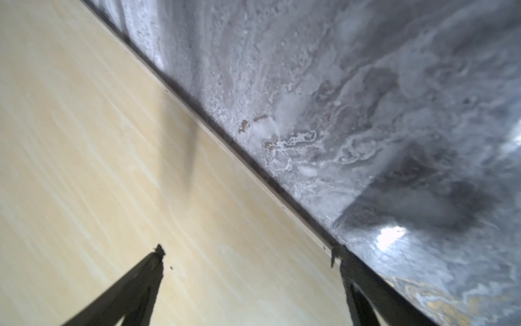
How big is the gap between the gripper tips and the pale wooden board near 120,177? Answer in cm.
14.2 centimeters
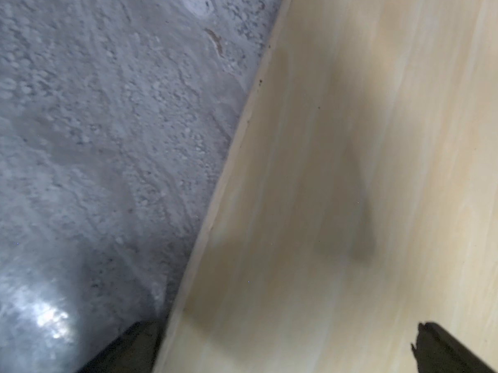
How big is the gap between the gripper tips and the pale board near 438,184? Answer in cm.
9.5 centimeters
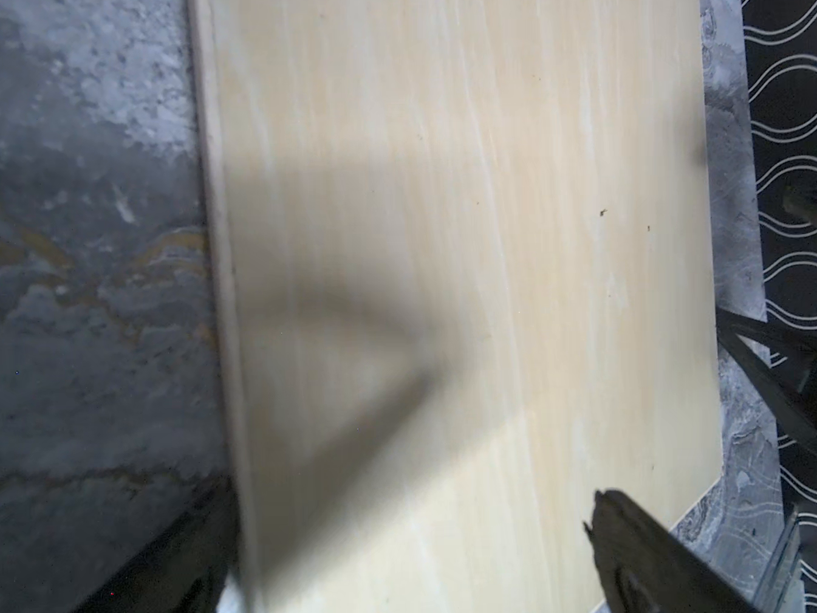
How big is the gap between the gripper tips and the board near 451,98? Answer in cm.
11.4 centimeters
